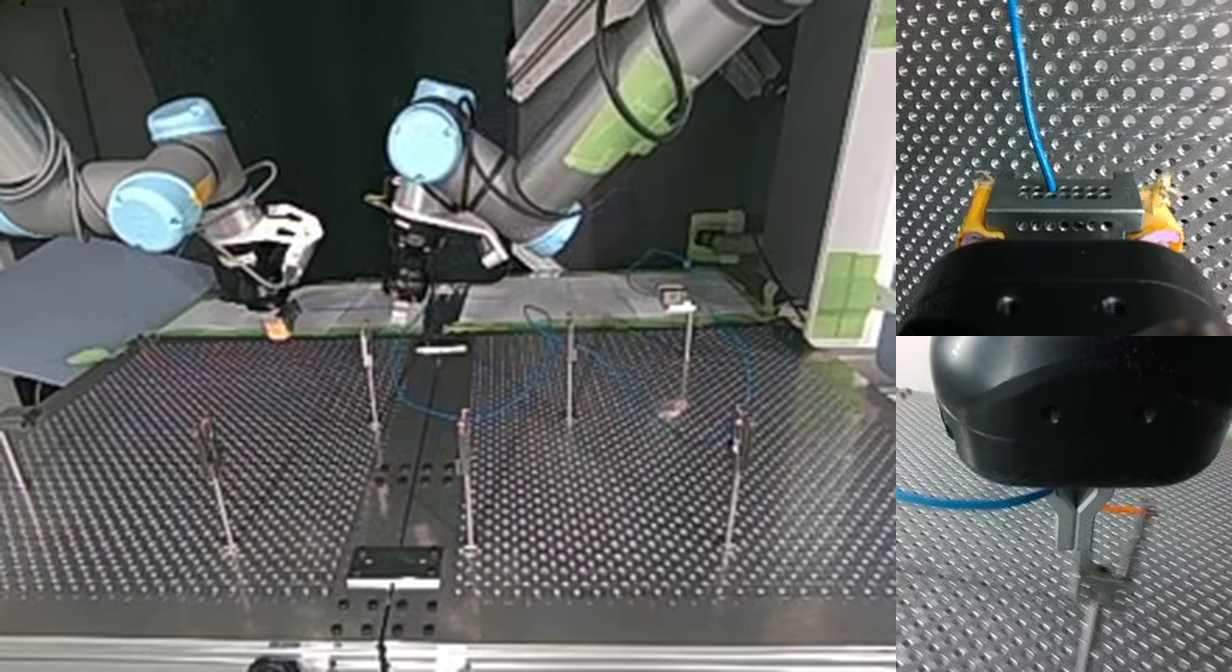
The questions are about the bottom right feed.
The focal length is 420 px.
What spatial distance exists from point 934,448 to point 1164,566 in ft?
1.235

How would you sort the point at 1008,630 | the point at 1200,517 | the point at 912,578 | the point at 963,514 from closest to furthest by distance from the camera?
the point at 1008,630
the point at 912,578
the point at 963,514
the point at 1200,517

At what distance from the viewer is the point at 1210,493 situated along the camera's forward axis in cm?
61.7

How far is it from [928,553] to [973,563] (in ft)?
0.153

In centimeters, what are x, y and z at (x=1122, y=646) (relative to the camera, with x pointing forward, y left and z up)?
(34.3, -4.6, -11.4)

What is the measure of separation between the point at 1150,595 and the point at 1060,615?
3.64 inches

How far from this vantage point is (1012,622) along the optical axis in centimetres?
34.9

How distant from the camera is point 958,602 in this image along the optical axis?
36.0 cm

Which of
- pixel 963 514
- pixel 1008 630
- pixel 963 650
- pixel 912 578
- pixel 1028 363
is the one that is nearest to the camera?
pixel 1028 363

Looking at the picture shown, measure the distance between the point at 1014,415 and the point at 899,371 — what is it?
85.7 cm

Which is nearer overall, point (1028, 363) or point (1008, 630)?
point (1028, 363)

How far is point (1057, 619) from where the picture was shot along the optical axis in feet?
1.185

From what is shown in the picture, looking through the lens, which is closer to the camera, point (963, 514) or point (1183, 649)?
point (1183, 649)

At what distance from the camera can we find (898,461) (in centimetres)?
57.6

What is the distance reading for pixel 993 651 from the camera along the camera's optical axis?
0.320 meters

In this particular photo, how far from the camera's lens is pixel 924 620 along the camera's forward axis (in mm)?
337

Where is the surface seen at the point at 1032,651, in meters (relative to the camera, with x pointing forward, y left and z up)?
(0.326, 0.024, -0.114)

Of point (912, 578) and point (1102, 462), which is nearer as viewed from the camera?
point (1102, 462)

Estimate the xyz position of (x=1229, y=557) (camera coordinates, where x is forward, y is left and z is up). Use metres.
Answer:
(0.480, -0.182, -0.059)

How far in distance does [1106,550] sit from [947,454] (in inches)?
11.65

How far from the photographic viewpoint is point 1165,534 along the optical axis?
1.658 ft

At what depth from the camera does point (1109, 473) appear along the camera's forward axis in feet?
0.299

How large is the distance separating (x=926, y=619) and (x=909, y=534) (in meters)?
0.126
